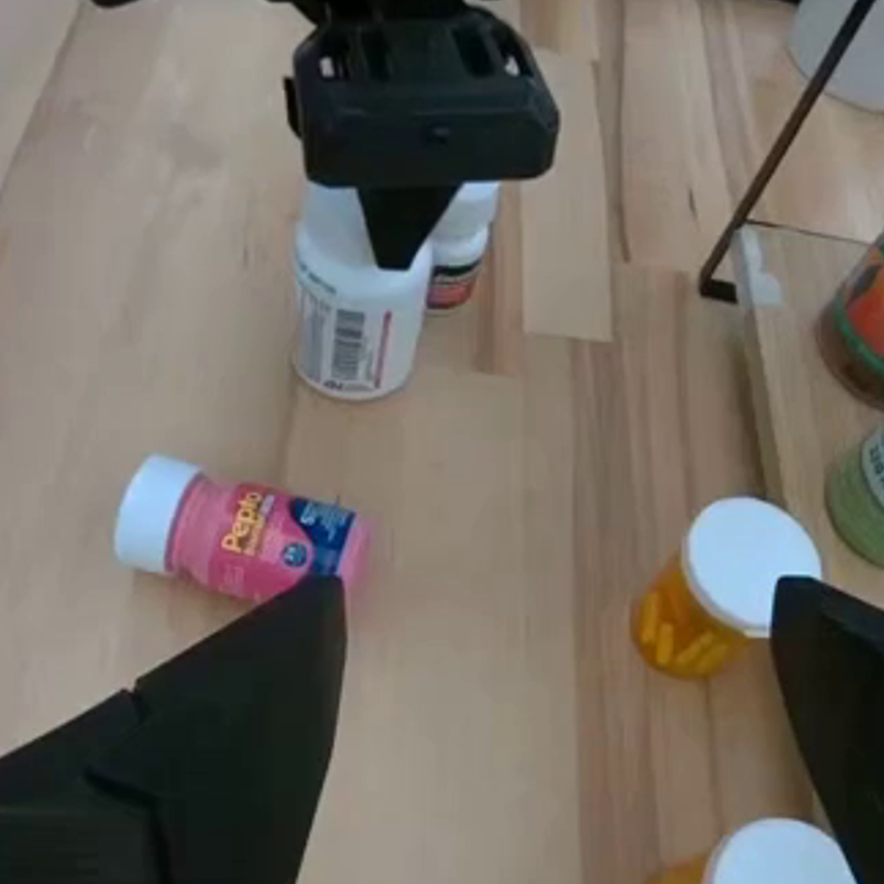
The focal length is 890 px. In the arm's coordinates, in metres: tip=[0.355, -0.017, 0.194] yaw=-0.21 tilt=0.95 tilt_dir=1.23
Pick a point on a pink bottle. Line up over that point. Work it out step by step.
Pink bottle: pixel (242, 526)
Spot straight below the gripper: (400, 867)
Gap right in the picture ~ -0.061 m
Gap up in the picture ~ 0.092 m
Picture right, in the arm's axes = (cos(yaw), sin(yaw)) = (cos(-0.21), sin(-0.21)) = (0.978, -0.208)
Picture up, in the arm's axes = (-sin(yaw), cos(yaw)) = (0.208, 0.978)
Move = gap right * picture right + gap up * picture up = -0.061 * (0.978, -0.208) + 0.092 * (0.208, 0.978) = (-0.041, 0.103) m
Target = tip + move = (0.355, -0.017) + (-0.041, 0.103) = (0.314, 0.086) m
Distance to move = sqrt((-0.041)**2 + 0.103**2) = 0.111 m
Already lined up (within 0.02 m)? 0.111 >= 0.02, so no
